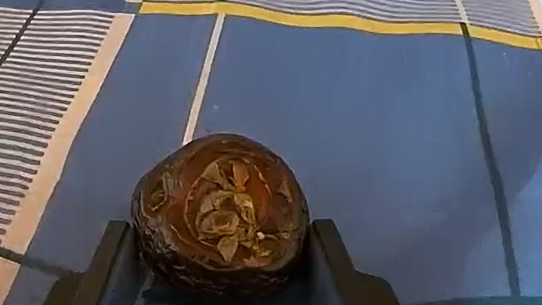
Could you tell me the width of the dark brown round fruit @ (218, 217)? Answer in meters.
0.040

